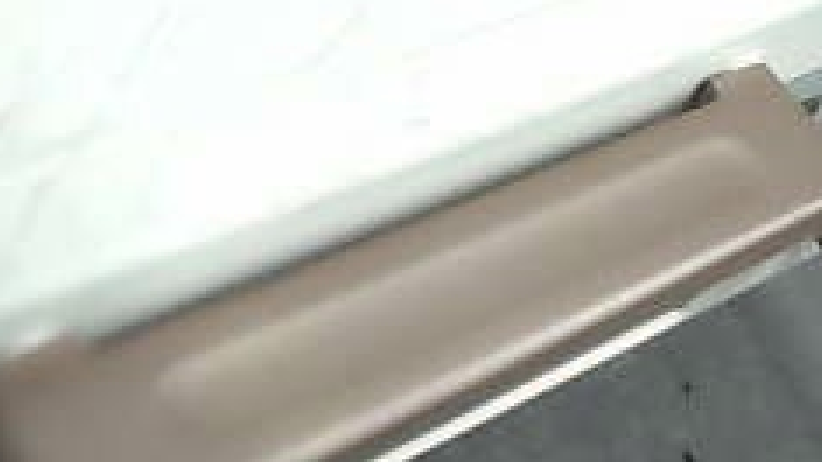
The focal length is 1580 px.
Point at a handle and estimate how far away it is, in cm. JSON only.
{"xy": [131, 446], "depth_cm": 18.1}
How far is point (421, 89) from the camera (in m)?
0.204
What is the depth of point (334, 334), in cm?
19.8
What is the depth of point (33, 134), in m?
0.180
